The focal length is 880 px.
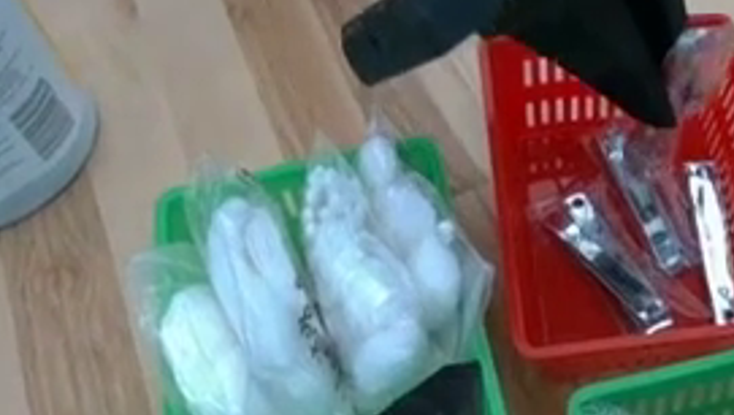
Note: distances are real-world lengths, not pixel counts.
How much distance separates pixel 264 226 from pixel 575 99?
0.167m

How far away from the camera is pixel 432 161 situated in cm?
35.5

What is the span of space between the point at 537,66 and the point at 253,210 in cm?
14.8

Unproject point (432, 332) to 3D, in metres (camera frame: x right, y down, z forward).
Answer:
(0.023, 0.044, 0.308)

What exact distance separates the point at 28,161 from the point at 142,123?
60 millimetres

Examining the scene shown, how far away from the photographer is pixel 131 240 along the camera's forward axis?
1.411ft

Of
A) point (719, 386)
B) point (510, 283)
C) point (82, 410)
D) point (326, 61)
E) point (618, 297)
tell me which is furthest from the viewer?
point (326, 61)

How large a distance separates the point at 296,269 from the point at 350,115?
0.495ft

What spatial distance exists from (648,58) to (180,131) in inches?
9.75

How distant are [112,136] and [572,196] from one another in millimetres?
229

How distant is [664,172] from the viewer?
1.288ft

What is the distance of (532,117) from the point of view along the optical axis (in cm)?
41.1

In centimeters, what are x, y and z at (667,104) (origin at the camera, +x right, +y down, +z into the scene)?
(11.1, -3.8, 31.3)

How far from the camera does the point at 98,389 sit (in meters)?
0.391

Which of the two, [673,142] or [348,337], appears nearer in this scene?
[348,337]

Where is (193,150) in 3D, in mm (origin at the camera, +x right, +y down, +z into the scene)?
(-81, -27, 453)

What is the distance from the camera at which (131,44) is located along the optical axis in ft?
1.640

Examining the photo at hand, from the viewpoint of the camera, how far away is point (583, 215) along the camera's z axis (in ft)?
1.280

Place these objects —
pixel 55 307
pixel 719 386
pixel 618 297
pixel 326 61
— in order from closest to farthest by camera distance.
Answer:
pixel 719 386
pixel 618 297
pixel 55 307
pixel 326 61

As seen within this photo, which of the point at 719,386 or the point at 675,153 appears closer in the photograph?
the point at 719,386

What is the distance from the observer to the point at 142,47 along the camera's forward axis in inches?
19.58

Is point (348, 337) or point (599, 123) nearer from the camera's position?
point (348, 337)

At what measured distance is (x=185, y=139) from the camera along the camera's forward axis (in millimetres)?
458
